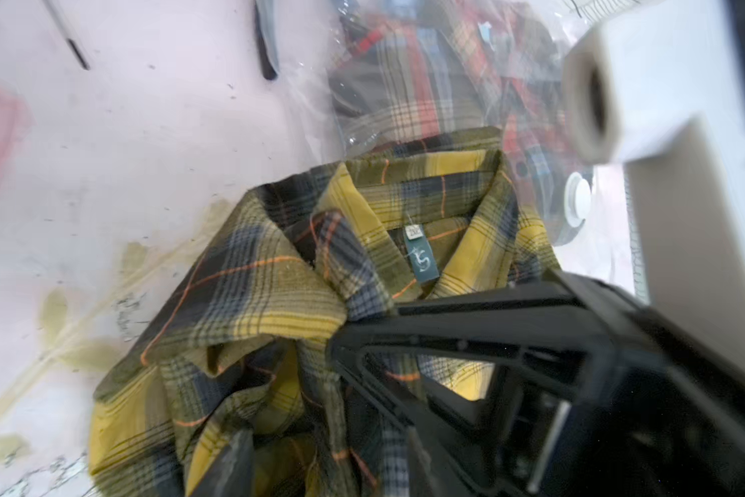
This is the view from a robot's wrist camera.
Question: How far left or right of the fingertips is the teal neck label in cm? Roughly is fine.
Answer: 6 right

Question: Please estimate how far the teal neck label lies ahead of the gripper tips along its pointing axis. Report lengths in cm. Roughly is fine. Digits only.
Answer: 13

